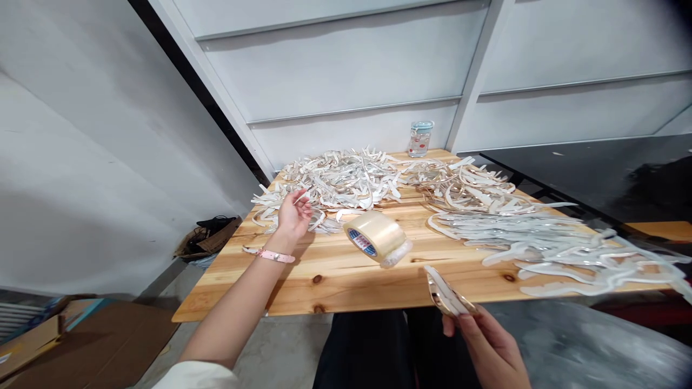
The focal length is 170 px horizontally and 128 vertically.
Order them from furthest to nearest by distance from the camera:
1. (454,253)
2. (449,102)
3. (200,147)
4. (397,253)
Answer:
1. (200,147)
2. (449,102)
3. (454,253)
4. (397,253)

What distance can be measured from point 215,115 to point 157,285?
5.049ft

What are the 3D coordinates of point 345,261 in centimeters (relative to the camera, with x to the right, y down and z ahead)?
(-0.3, 17.3, 33.4)

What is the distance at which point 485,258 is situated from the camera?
0.31 m

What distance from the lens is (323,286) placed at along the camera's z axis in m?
0.30

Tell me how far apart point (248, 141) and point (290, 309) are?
30.26 inches

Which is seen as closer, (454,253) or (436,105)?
(454,253)

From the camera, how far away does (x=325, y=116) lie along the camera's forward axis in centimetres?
71.6

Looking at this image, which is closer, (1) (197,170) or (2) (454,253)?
(2) (454,253)

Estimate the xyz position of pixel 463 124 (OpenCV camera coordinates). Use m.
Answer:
(0.469, -0.381, 0.691)

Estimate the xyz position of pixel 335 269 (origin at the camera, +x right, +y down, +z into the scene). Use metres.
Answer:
(-0.023, 0.187, 0.320)

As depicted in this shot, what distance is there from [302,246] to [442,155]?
77.9 centimetres

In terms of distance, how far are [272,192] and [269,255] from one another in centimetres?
37.8

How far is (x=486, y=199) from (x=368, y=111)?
0.62 m

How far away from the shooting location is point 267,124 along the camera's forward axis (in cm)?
72.4

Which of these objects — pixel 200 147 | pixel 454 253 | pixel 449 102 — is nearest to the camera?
pixel 454 253

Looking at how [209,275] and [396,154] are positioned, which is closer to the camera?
[209,275]

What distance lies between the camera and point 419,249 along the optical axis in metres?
0.34

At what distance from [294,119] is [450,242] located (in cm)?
79.6

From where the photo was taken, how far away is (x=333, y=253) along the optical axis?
35.5 centimetres

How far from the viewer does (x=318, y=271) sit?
32.0cm

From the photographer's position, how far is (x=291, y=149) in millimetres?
810

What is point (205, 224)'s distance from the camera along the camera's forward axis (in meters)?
1.24
